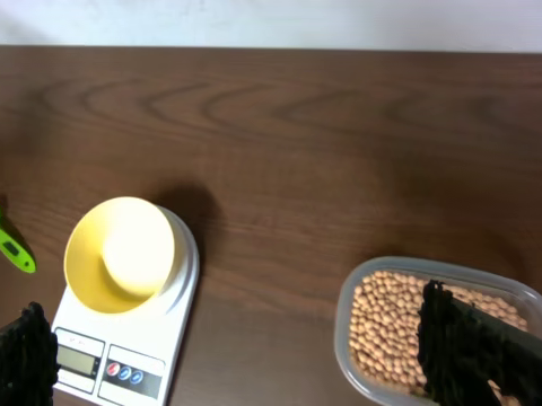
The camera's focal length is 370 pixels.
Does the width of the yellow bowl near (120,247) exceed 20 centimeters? no
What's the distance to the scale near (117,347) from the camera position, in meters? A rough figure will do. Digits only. 0.39
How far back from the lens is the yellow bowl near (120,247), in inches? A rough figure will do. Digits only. 16
